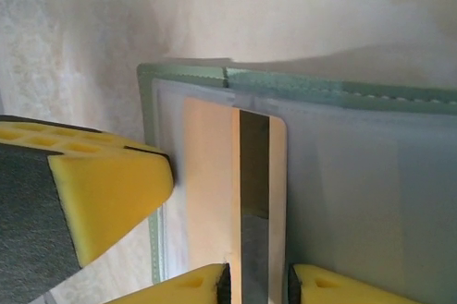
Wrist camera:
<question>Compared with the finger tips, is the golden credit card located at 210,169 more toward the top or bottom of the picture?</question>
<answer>The golden credit card located at 210,169 is closer to the top edge than the finger tips.</answer>
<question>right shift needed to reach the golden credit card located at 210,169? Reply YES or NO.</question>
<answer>NO</answer>
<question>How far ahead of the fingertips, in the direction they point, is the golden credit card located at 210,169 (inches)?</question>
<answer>Close to 1.3 inches.</answer>
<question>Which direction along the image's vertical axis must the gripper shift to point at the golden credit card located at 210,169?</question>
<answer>It has to go up to point at the golden credit card located at 210,169.</answer>
